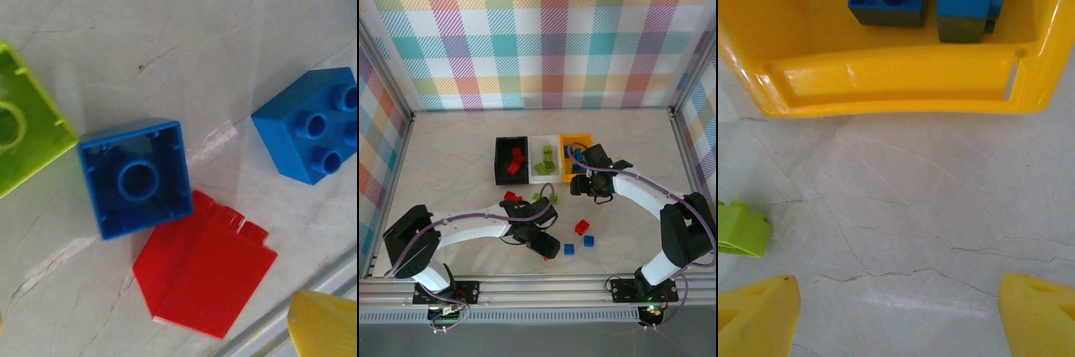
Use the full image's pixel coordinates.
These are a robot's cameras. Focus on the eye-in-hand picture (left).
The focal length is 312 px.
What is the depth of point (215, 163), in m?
0.13
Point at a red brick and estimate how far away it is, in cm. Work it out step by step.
Location: (205, 273)
Endpoints: (164, 320), (236, 212)
Apparent span = √((236 - 164)² + (320 - 212)²) = 130 px
Actual span ≈ 4.4 cm
Distance from the camera = focal length × actual span / apparent span = 312 × 4.4 / 130 = 10.6 cm
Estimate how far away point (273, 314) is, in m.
0.16
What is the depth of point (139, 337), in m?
0.14
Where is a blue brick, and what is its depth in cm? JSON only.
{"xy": [134, 178], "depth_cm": 10.7}
